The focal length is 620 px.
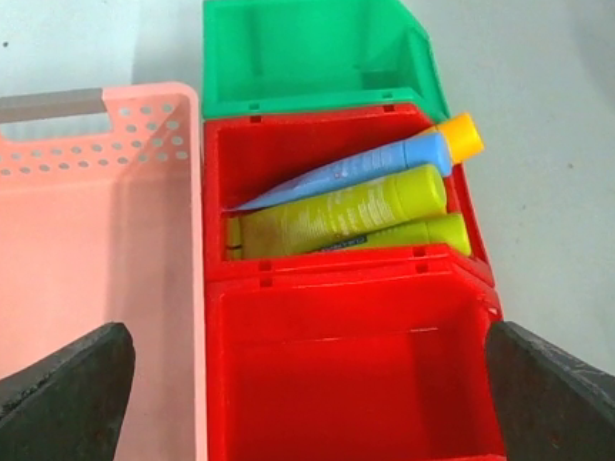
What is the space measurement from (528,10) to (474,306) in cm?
34.5

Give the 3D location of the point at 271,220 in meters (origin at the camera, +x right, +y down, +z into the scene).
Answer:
(-0.024, -0.006, 0.410)

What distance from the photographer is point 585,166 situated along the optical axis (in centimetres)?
48.0

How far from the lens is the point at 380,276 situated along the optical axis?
34.5 cm

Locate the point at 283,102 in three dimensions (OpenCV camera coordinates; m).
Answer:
(-0.016, -0.085, 0.416)

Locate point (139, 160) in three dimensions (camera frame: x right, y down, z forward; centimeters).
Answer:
(-12.6, -5.2, 46.6)

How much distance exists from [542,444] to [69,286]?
1.263 feet

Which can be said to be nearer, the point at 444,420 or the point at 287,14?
the point at 444,420

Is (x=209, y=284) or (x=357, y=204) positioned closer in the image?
(x=209, y=284)

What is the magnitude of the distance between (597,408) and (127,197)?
1.401 ft

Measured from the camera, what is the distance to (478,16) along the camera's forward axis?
57.9 centimetres

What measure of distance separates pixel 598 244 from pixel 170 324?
31.0 centimetres

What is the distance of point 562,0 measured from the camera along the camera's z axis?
0.59m

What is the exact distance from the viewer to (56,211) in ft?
1.53

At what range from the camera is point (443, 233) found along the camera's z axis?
14.57 inches

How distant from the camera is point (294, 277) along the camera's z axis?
34.6 centimetres

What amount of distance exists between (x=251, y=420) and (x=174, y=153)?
0.676 feet

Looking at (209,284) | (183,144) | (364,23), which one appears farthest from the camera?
(364,23)

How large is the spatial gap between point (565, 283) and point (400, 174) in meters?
0.15

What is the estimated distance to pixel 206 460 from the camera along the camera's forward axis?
288 millimetres

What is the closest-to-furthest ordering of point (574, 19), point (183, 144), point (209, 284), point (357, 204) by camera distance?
point (209, 284) → point (357, 204) → point (183, 144) → point (574, 19)

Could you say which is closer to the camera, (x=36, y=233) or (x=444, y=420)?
(x=444, y=420)

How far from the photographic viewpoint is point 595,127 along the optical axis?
502 millimetres
